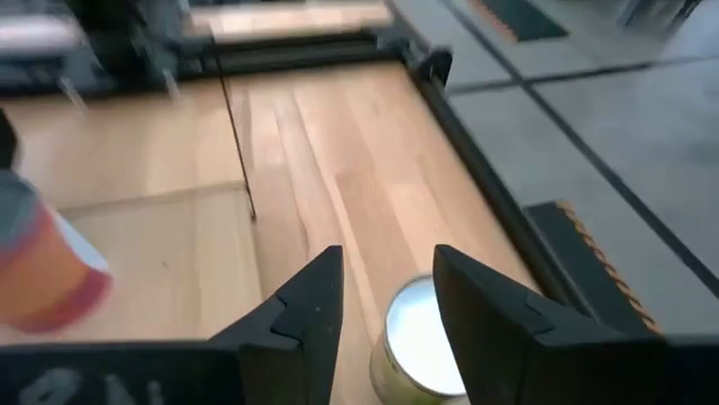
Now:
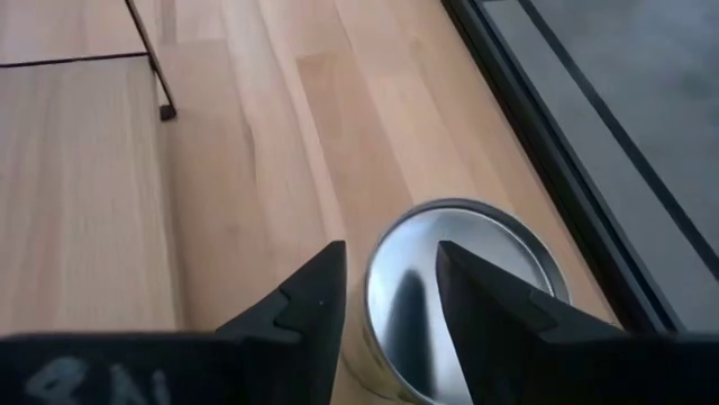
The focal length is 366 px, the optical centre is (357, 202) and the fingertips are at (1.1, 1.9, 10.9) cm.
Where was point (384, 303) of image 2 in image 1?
[401, 336]
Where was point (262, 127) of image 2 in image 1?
[313, 225]
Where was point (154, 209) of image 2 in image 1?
[254, 284]
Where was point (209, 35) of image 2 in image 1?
[274, 161]
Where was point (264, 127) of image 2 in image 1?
[314, 225]
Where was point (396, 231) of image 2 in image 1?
[406, 289]
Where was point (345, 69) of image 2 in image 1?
[369, 180]
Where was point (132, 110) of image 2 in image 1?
[236, 220]
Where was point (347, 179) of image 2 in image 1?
[373, 258]
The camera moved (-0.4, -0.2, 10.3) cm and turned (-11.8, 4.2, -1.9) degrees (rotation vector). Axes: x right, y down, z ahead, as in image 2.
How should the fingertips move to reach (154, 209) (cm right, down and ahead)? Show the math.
In image 1: (254, 284)
Lens distortion: small
Corrected for the turn = (254, 284) rotated by (11.8, -4.2, 1.9) degrees = (226, 204)
Parallax in x = 226 − 154 = 72 px
Pixels from centre = 226 − 357 = -131 px
Depth = (focal length × move right − pixels from centre × move ahead) ÷ parallax = (366 × (-0.4) − (-131) × 10.3) ÷ 72 = (-146.4 − (-1349.3)) ÷ 72 = 1202.9 ÷ 72 = 16.7 cm
Right of the camera = (x − centre x) × depth ÷ focal length = (154 − 357) × 16.7 ÷ 366 = -9.3 cm
Down from the camera = (y − centre y) × depth ÷ focal length = (209 − 202) × 16.7 ÷ 366 = 0.3 cm
Offset = (right, down, depth) − fingertips = (-9.3, 0.3, 16.7) − (1.1, 1.9, 10.9) = (-10.4, -1.6, 5.8) cm
If I closed now, would that point be between the fingertips? no
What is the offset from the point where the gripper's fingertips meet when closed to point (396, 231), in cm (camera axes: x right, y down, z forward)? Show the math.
In image 1: (406, 289)
Lens distortion: small, but the shift is too small to rely on once the turn is undone
Depth by eye ≈ 11.9 cm
Right of the camera = (x − centre x) × depth ÷ focal length = (396 − 357) × 11.9 ÷ 366 = 1.3 cm
Down from the camera = (y − centre y) × depth ÷ focal length = (231 − 202) × 11.9 ÷ 366 = 0.9 cm
Offset = (right, down, depth) − fingertips = (1.3, 0.9, 11.9) − (1.1, 1.9, 10.9) = (0.2, -1.0, 1.0) cm
If I closed now, would that point be between the fingertips? maybe
